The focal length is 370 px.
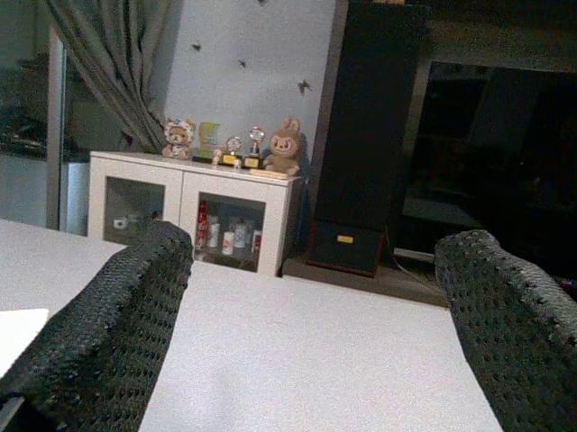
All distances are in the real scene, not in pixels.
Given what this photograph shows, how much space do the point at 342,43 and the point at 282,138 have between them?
407 mm

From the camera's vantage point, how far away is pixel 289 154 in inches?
53.59

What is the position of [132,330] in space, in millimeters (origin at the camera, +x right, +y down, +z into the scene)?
(-28, 21, 66)

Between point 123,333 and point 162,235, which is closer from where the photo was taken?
point 123,333

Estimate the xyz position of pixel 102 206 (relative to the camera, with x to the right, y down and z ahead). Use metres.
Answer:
(-0.638, -0.028, 1.248)

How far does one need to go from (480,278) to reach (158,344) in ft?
0.23

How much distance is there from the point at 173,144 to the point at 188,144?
6.3cm

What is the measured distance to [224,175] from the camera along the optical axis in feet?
3.81

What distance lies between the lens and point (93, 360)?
0.184ft

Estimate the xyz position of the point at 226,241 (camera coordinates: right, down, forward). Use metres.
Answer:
(-0.205, 0.092, 1.233)

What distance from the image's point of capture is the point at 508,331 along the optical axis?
71mm

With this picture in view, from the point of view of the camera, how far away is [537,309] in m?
0.06

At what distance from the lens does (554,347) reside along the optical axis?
60mm

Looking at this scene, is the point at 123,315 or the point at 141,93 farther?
the point at 141,93

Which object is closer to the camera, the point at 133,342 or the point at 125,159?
the point at 133,342

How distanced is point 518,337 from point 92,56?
5.748ft

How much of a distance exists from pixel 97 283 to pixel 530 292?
0.264ft

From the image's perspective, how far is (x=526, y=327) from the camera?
66 millimetres

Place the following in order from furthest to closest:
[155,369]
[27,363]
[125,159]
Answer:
1. [125,159]
2. [155,369]
3. [27,363]

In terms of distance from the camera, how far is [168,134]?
140.8 cm

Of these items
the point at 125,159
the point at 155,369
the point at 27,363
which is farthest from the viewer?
the point at 125,159

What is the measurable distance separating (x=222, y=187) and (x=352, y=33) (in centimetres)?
60.7

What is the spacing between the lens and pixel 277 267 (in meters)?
1.19
